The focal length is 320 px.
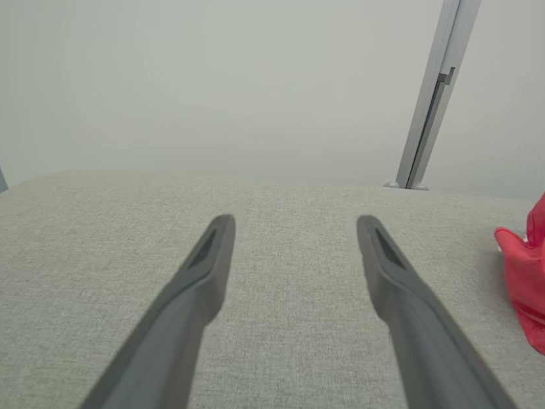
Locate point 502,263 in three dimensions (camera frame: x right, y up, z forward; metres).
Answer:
(0.219, -0.057, 0.284)

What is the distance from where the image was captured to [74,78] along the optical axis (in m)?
0.68

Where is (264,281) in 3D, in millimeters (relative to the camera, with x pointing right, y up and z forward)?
(-6, -63, 262)

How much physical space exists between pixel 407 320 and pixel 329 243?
0.791ft

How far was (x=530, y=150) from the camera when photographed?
662mm

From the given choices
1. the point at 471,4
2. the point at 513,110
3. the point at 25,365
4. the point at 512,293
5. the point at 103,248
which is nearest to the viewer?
the point at 25,365

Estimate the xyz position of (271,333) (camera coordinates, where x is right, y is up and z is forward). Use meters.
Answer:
(0.000, -0.089, 0.221)

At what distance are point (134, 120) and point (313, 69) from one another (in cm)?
39.6

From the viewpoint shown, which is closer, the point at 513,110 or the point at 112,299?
the point at 112,299

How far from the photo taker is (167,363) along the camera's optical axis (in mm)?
63

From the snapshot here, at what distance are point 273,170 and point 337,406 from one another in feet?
1.98

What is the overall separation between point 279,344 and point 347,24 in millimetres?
577

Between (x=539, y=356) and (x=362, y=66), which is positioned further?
(x=362, y=66)

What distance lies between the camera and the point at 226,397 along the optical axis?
7.36 inches

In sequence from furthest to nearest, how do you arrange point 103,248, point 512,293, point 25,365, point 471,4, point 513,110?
point 513,110 → point 471,4 → point 103,248 → point 512,293 → point 25,365

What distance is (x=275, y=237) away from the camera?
31.2 cm

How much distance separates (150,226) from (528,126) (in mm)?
765

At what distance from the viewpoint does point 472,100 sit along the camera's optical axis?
62.4 cm

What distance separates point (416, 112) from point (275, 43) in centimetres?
32.1

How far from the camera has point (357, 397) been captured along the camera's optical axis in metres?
0.19

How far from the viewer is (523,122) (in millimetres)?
633

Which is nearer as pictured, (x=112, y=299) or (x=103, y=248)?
(x=112, y=299)

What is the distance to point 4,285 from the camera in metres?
0.26
